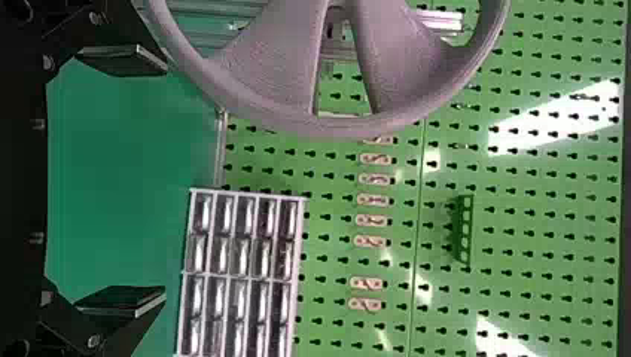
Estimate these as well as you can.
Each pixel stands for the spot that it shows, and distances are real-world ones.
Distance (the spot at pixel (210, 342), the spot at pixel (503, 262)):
27.3 inches
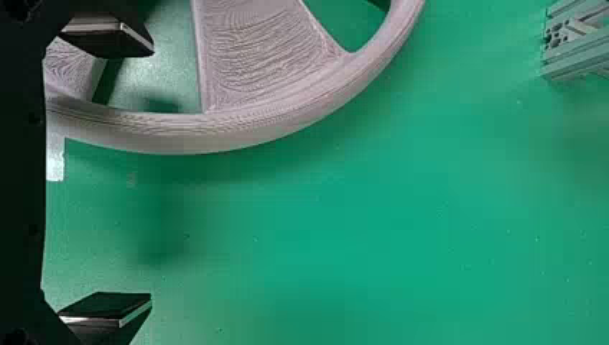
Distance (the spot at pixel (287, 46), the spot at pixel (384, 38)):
2.1 inches
